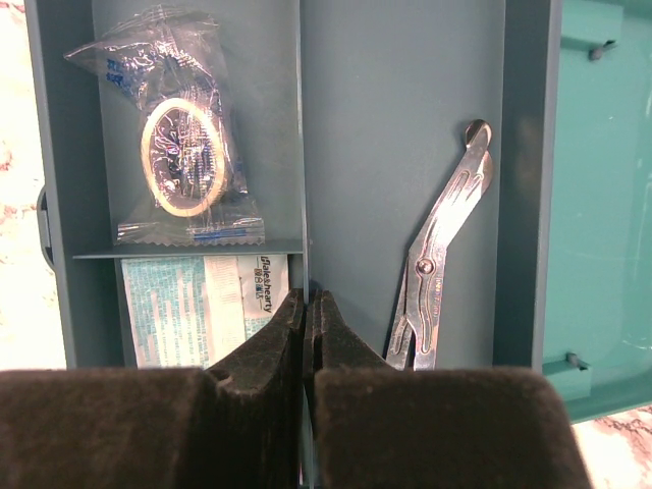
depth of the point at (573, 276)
22.8 centimetres
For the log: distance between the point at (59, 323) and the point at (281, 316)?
25.3 centimetres
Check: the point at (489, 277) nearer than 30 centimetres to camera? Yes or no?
Yes
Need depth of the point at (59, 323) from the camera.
28.6 centimetres
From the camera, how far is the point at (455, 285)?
15.4 centimetres
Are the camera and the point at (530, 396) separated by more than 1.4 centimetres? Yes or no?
Yes
